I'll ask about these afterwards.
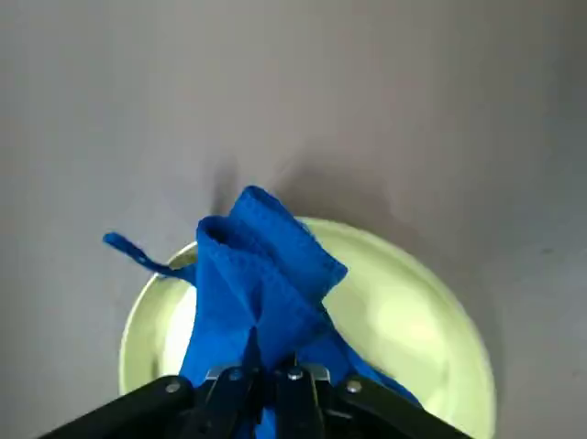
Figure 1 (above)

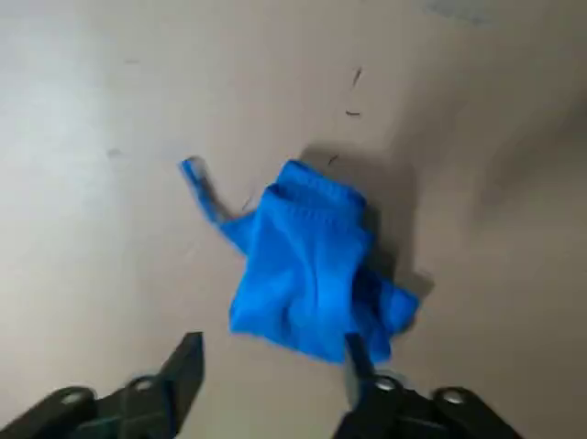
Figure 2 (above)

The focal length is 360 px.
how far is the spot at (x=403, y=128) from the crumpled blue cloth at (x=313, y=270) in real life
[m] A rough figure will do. 0.09 meters
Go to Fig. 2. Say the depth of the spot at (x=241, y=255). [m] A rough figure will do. 0.25 meters
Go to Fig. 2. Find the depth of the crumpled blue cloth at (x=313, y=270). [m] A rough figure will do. 0.20 meters
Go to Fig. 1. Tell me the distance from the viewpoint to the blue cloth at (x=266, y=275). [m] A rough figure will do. 0.13 meters
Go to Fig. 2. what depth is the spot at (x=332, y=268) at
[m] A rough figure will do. 0.20 meters
